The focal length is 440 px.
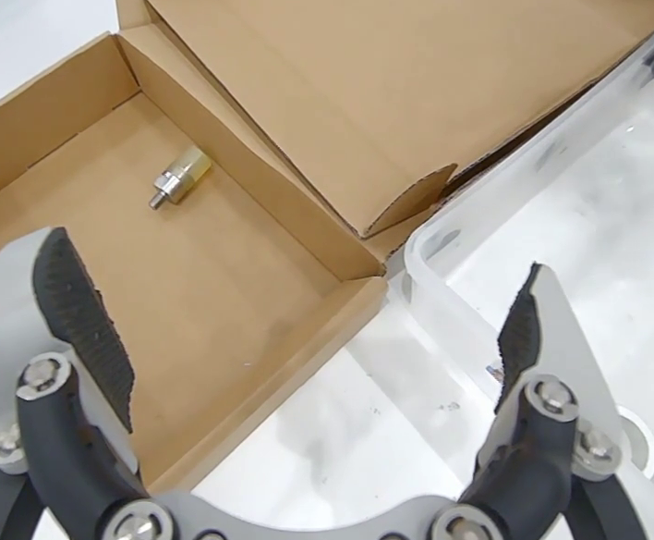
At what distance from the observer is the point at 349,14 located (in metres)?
0.361

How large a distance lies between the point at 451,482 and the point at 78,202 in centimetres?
35.4

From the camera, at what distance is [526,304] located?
11.5 centimetres

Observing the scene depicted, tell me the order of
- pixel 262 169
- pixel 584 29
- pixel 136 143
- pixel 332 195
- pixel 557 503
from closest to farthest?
pixel 557 503, pixel 332 195, pixel 262 169, pixel 584 29, pixel 136 143

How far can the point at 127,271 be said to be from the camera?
337 millimetres

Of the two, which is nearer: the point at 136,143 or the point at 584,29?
the point at 584,29

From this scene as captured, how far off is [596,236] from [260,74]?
280 mm

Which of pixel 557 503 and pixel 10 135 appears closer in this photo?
pixel 557 503

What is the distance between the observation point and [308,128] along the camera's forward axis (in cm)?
30.9

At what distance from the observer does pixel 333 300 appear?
11.60 inches

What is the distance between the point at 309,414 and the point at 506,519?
237 mm

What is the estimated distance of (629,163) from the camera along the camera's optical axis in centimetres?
35.5

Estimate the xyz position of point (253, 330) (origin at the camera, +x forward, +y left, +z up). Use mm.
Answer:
(315, 52, -43)

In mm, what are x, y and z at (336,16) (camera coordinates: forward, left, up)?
(362, -9, 215)

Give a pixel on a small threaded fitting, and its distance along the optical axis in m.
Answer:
(180,179), 0.343 m

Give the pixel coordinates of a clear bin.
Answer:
[434,233]

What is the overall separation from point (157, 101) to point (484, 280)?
0.323 metres

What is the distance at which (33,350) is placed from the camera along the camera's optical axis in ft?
0.265

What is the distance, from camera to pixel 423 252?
0.806 ft
